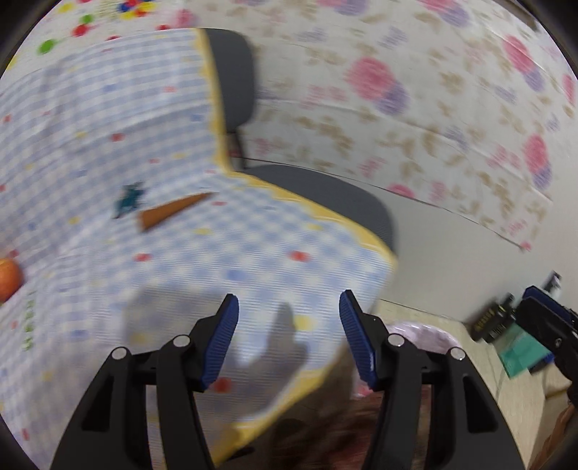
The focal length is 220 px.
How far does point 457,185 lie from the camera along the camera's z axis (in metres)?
0.435

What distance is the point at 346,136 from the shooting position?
49.7cm

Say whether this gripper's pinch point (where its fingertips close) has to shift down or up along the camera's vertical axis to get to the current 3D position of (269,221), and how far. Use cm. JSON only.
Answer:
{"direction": "up", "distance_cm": 6.4}

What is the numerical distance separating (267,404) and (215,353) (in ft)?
0.383

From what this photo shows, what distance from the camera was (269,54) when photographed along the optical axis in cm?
42.5

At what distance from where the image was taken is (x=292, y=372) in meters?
0.164

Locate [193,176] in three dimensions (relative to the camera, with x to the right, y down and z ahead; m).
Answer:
(-0.193, -0.138, 0.410)

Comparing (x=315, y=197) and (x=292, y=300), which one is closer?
(x=292, y=300)

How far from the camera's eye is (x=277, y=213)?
0.992 ft

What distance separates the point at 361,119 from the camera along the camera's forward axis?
1.496 ft

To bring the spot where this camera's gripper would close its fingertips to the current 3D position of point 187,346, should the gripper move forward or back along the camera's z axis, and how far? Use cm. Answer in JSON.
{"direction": "back", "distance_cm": 6.2}

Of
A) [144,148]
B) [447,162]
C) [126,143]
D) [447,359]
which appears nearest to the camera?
[447,359]

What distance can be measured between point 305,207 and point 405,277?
20.96 inches

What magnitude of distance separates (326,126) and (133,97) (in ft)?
1.458

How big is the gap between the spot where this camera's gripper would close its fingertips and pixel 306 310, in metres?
0.063

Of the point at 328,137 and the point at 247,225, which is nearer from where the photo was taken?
the point at 247,225

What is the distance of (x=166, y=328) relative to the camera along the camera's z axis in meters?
0.151

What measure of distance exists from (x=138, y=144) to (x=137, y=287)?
278 millimetres

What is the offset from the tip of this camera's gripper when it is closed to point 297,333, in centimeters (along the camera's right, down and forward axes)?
(0.8, 3.9, 4.3)

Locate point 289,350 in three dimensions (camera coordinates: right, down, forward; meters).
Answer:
(0.001, 0.086, 0.166)

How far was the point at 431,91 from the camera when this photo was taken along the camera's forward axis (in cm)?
33.8

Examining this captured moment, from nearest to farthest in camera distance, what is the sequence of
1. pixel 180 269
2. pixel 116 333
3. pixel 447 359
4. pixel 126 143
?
pixel 447 359, pixel 116 333, pixel 180 269, pixel 126 143

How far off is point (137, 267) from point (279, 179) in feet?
0.921

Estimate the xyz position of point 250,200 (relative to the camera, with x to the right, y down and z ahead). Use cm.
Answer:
(-5.9, -6.6, 33.2)

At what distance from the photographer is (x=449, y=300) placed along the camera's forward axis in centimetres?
63.7

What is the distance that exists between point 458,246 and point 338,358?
22.36 inches

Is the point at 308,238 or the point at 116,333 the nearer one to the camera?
the point at 116,333
